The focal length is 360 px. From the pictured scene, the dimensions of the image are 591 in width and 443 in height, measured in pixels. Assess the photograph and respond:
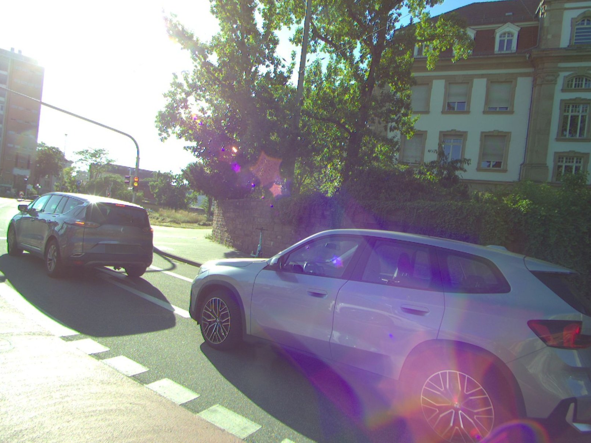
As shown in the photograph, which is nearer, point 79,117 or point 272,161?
point 272,161

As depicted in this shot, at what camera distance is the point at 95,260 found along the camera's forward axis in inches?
269

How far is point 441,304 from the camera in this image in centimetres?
296

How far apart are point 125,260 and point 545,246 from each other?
9203 mm

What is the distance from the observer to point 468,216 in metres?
9.39

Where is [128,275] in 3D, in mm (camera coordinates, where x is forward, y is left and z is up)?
(8280, 3844, -1204)

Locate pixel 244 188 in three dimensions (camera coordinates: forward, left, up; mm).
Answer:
(20722, 2926, 1802)

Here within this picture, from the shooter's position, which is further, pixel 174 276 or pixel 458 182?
pixel 458 182

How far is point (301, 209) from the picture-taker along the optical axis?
13.3 meters

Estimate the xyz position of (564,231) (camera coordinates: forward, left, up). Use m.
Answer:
(8.18, -5.97, -0.22)

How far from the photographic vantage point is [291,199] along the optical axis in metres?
13.8

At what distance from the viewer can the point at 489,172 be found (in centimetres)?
2845

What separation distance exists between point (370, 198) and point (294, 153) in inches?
225

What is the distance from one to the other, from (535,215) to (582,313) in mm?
6887

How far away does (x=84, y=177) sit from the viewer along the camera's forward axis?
51.6 metres

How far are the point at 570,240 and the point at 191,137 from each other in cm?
1650

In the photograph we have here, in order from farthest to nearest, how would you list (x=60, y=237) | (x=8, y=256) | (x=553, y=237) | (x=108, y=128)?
(x=108, y=128) > (x=8, y=256) > (x=553, y=237) > (x=60, y=237)

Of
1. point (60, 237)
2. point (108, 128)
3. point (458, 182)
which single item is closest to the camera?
point (60, 237)

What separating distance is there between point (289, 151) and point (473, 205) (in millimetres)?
7341

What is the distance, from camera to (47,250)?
23.6 feet

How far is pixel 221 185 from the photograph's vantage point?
19.3 m

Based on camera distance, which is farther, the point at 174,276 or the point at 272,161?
the point at 272,161

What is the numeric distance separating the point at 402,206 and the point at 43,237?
8.89 m
